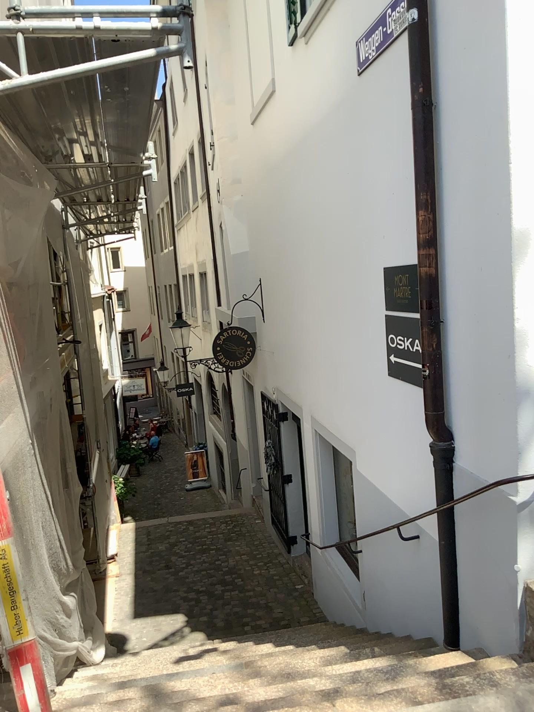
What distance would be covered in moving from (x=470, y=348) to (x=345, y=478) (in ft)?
7.88

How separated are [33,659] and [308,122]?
13.7ft

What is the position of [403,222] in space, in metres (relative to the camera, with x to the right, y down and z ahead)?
(0.78, -0.76, 3.42)

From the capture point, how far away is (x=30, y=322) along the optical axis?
3895 millimetres

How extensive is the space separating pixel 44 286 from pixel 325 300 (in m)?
2.20

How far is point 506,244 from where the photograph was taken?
240cm

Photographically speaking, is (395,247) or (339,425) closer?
(395,247)

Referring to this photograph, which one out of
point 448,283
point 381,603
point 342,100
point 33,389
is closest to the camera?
point 448,283

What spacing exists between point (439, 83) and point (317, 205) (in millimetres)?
2067

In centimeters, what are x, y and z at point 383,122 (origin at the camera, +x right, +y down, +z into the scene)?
(70, -139, 357)

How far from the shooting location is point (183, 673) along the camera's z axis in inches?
140

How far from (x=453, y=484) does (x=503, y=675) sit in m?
1.00

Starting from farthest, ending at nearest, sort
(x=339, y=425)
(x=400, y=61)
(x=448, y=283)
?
(x=339, y=425) > (x=400, y=61) > (x=448, y=283)

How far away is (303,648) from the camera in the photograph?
3891 millimetres

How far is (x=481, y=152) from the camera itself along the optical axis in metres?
2.55

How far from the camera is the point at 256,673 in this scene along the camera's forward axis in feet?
10.8

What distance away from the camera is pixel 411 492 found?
3.72 m

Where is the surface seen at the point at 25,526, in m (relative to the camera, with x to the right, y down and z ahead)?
(-1.14, 0.80, 2.77)

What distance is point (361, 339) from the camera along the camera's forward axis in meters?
4.24

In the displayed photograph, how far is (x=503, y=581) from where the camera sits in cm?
266

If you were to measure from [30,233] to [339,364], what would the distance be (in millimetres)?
2445

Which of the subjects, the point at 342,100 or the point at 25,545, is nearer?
the point at 25,545
